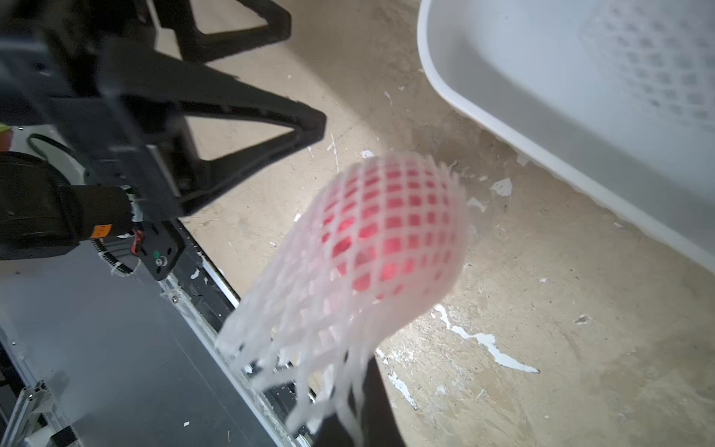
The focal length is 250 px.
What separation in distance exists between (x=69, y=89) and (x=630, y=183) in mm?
295

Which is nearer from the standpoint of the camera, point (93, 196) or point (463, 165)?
point (463, 165)

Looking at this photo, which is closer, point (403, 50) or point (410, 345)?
point (403, 50)

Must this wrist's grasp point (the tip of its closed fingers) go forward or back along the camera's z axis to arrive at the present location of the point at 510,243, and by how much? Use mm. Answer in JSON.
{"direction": "forward", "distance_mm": 108}

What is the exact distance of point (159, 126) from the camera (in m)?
0.084

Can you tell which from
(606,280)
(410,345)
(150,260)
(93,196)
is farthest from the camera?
(150,260)

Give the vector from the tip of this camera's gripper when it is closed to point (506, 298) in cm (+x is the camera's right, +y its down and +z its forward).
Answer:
(12.4, 0.8, 11.3)

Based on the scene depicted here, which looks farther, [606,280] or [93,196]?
[93,196]

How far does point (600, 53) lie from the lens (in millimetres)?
169

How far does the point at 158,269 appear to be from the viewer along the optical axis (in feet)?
1.114

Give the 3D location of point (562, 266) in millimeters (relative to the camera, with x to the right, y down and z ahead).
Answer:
(159, 31, 193)

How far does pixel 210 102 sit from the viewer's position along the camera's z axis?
0.289ft

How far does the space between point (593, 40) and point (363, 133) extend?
17.0cm

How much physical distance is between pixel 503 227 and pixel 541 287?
0.052 metres

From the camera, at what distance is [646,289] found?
17.7 centimetres

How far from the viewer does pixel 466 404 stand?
23.0 cm

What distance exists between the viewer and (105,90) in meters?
0.072

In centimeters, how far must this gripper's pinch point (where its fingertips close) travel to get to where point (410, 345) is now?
16.7

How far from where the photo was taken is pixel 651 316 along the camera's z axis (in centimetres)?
17.8

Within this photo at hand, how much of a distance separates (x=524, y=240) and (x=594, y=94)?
0.104 metres

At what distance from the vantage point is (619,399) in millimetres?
190

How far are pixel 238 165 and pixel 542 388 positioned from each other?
27.5cm

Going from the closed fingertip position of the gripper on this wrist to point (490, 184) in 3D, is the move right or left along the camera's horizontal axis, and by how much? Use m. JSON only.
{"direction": "right", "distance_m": 0.108}

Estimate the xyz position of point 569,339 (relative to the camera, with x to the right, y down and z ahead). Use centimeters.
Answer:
(16.7, 8.5, 19.7)

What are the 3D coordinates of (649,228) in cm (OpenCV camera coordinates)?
(14.6, 0.3, 12.5)

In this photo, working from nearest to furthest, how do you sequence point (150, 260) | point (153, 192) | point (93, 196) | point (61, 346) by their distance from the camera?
point (153, 192), point (93, 196), point (150, 260), point (61, 346)

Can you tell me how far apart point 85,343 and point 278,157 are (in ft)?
1.903
